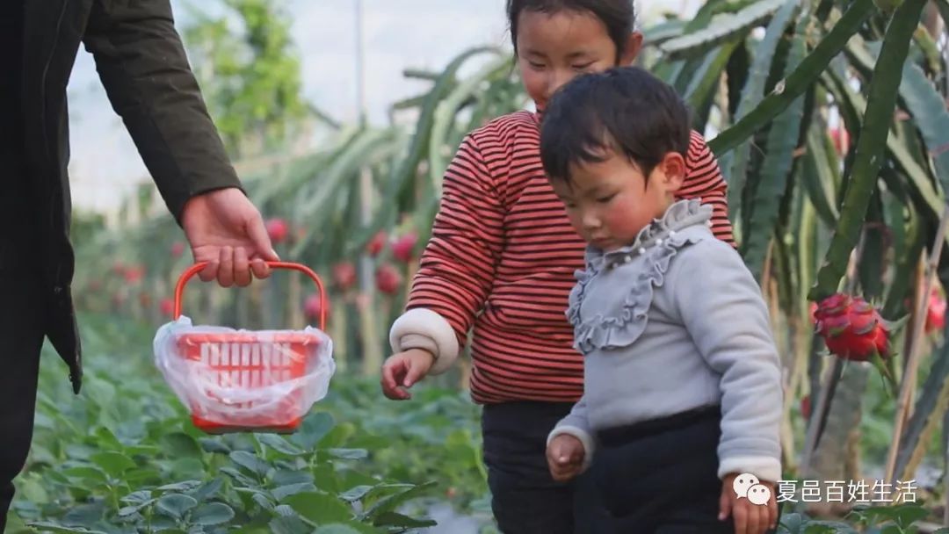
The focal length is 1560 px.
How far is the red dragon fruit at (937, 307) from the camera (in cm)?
480.7
